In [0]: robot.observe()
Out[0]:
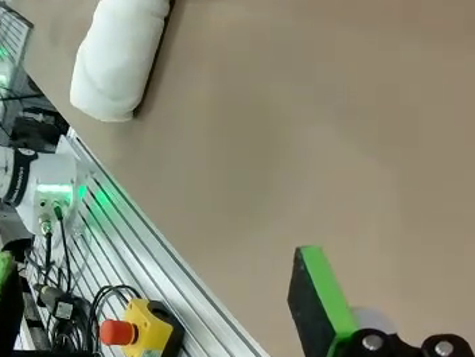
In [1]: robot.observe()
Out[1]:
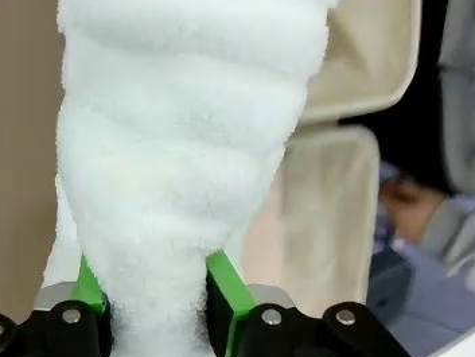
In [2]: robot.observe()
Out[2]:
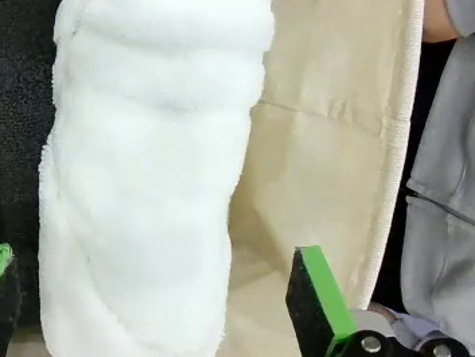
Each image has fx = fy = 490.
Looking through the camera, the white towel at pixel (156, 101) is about 156 mm away.
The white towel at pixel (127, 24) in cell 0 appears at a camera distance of 490 mm.
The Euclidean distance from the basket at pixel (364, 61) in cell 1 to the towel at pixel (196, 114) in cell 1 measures 299 mm.
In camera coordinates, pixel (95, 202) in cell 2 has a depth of 164 mm.
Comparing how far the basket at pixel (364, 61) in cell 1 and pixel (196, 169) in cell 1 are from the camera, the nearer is pixel (196, 169) in cell 1.
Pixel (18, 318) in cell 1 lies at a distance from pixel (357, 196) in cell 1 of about 309 mm.
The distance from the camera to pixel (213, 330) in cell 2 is 202 mm.
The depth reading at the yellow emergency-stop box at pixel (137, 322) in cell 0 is 647 mm.
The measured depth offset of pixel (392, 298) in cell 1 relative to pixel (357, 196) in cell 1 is 1068 mm.
